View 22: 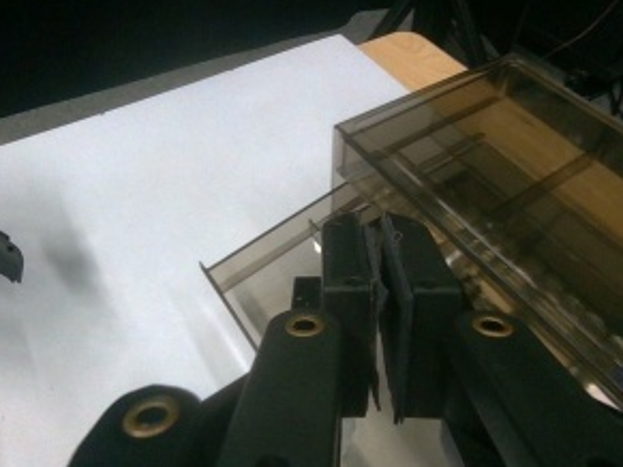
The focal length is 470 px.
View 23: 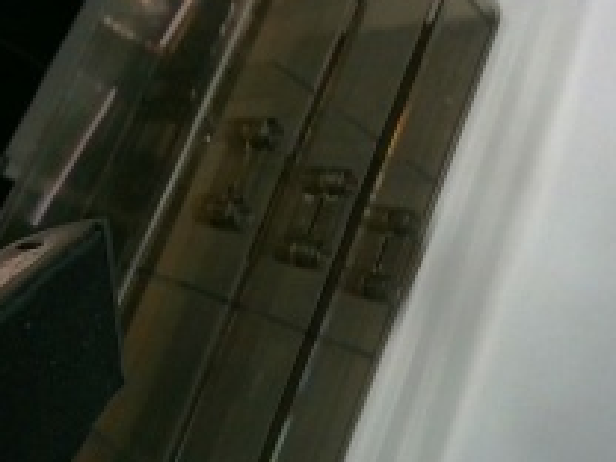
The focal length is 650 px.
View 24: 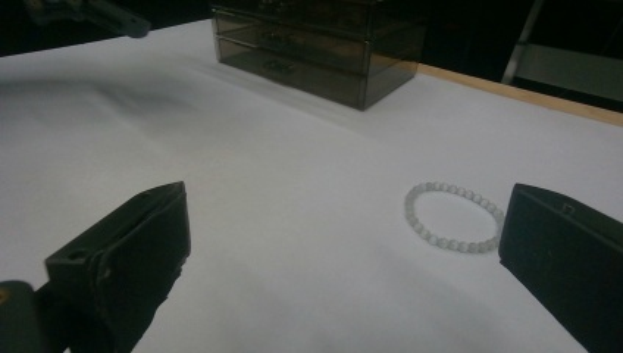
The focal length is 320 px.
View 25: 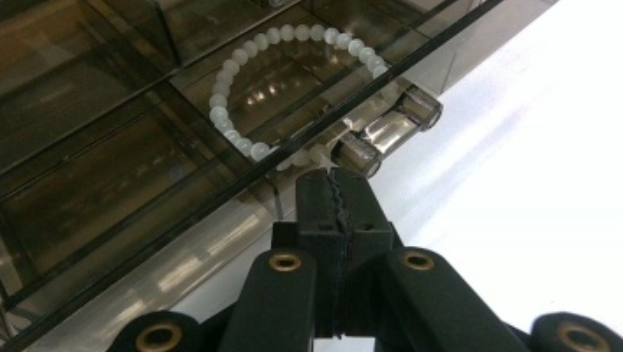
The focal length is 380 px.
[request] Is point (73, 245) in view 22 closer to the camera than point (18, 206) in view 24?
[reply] Nope.
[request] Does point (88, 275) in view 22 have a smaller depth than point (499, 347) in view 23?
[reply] Nope.
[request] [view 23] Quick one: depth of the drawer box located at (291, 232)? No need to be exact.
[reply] Approximately 209 mm.
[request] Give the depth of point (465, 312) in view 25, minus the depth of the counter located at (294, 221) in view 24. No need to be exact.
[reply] -146 mm.
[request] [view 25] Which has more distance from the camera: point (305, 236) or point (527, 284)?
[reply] Point (527, 284).
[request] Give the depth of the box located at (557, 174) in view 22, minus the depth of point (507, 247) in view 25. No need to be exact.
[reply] 98 mm.
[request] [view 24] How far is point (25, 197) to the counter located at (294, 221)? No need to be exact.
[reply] Approximately 186 mm.
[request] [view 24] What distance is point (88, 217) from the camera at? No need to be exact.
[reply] Approximately 205 mm.
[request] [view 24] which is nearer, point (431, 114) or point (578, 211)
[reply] Point (578, 211).
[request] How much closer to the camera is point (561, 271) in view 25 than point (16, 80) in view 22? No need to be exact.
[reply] 596 mm.
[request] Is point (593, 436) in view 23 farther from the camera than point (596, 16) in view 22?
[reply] Nope.
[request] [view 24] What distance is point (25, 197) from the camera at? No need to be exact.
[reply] Approximately 218 mm.
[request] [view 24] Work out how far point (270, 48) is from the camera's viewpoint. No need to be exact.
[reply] Approximately 364 mm.
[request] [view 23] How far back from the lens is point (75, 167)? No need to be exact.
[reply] Approximately 247 mm.
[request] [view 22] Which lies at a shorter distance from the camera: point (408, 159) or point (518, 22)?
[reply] Point (408, 159).
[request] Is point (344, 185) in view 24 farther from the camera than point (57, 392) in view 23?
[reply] Yep.
